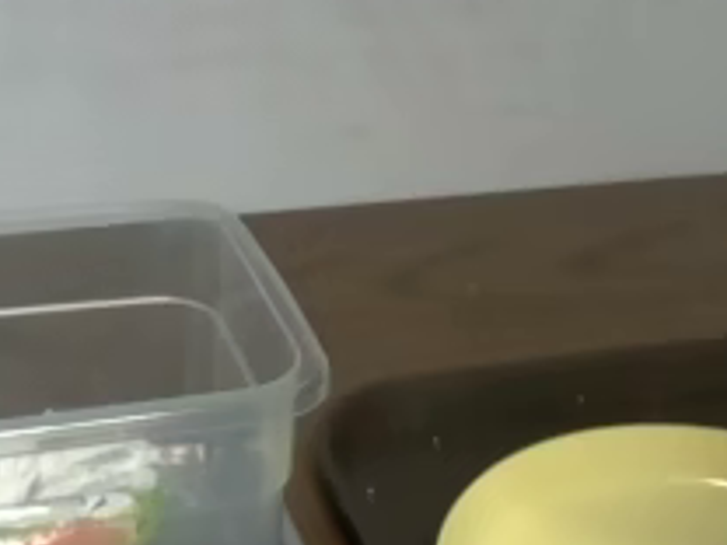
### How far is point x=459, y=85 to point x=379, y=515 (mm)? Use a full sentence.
The real-world distance between point x=459, y=85 and point x=379, y=515 is approximately 319 mm.

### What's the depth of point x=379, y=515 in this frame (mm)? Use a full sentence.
Seen from the camera, point x=379, y=515 lies at a depth of 390 mm.

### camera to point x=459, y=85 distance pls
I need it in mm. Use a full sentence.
The distance from the camera to point x=459, y=85 is 644 mm.

